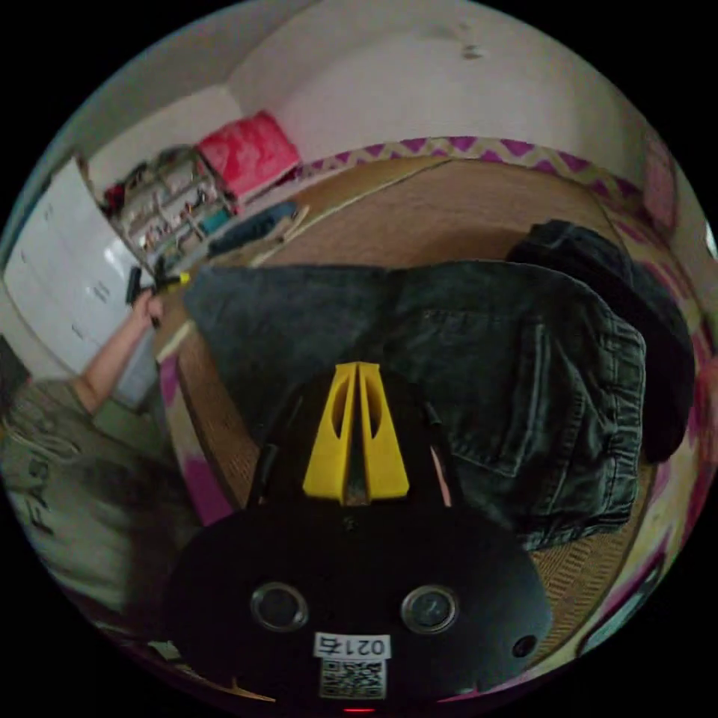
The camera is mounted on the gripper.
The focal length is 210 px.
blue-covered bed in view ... No
